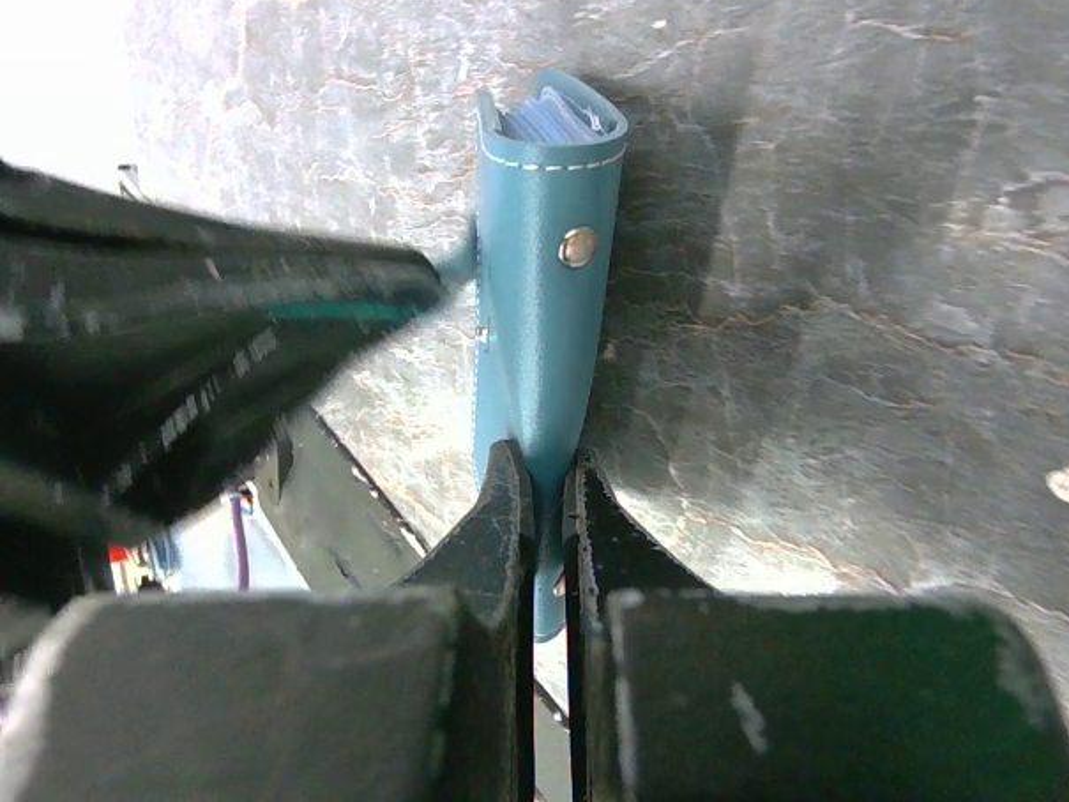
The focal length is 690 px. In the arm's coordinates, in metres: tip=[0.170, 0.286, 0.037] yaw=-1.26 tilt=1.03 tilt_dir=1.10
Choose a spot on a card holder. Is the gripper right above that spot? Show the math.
Card holder: at (552, 152)
Spot straight below the gripper: (646, 433)
Error right in the image ≈ 0.030 m, after correcting for the viewing angle (in raw pixels, the point is left of the landing spot)
Error up in the image ≈ 0.060 m
Image right, in the arm's axes = (cos(yaw), sin(yaw)) = (cos(-1.26), sin(-1.26)) = (0.306, -0.952)
Image up, in the arm's axes = (-sin(yaw), cos(yaw)) = (0.952, 0.306)
Move = error right × image right + error up × image up = 0.030 × (0.306, -0.952) + 0.060 × (0.952, 0.306) = (0.066, -0.010) m
Target = tip + move = (0.170, 0.286) + (0.066, -0.010) = (0.236, 0.276) m
Distance to move = √(0.066² + (-0.010)²) = 0.067 m
Lined up (within 0.02 m)? 0.067 ≥ 0.02, so no
